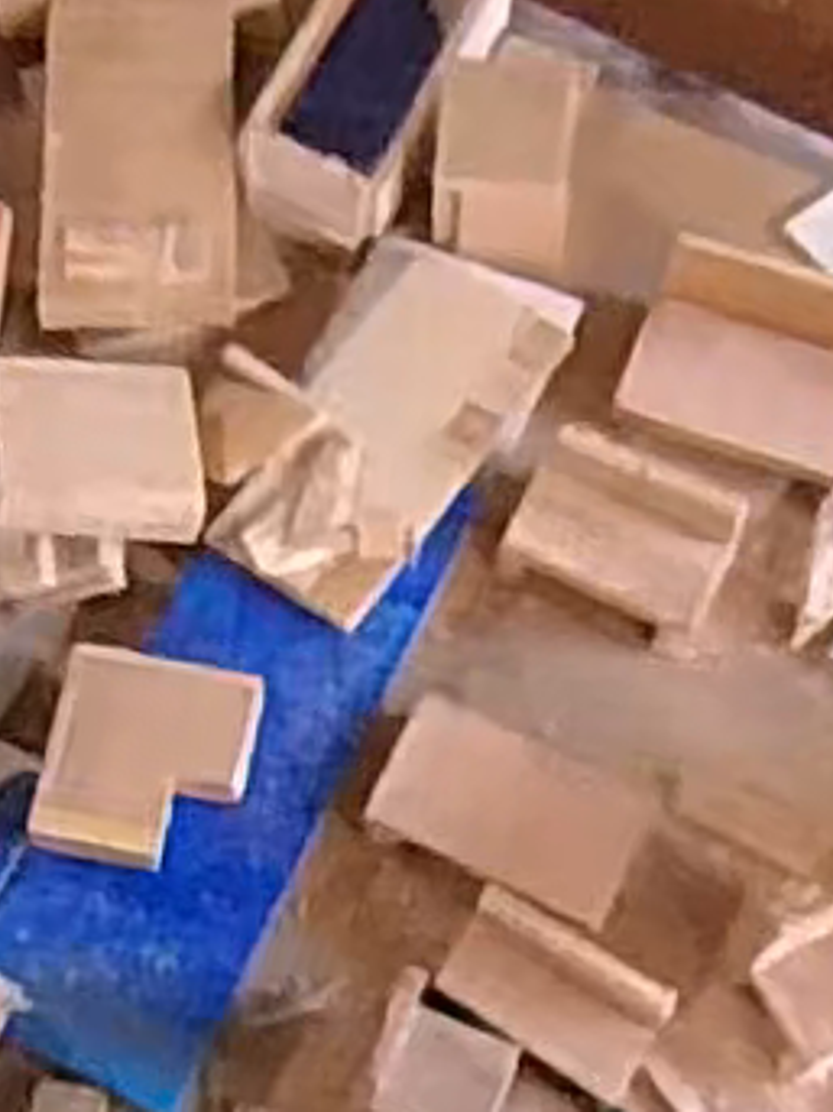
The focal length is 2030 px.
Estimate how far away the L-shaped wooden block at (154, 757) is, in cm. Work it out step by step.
Edge pixels: (165, 657), (122, 866)
True size ≈ 6.9 cm
Size in pixels = √((165 − 122)² + (866 − 657)²) = 213 px
Depth = focal length × true size / size in pixels = 2030 × 6.9 / 213 = 65.8 cm
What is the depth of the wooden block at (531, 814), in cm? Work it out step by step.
Edge pixels: (390, 750), (632, 864)
True size ≈ 8.6 cm
Size in pixels = √((632 − 390)² + (864 − 750)²) = 268 px
Depth = focal length × true size / size in pixels = 2030 × 8.6 / 268 = 65.1 cm
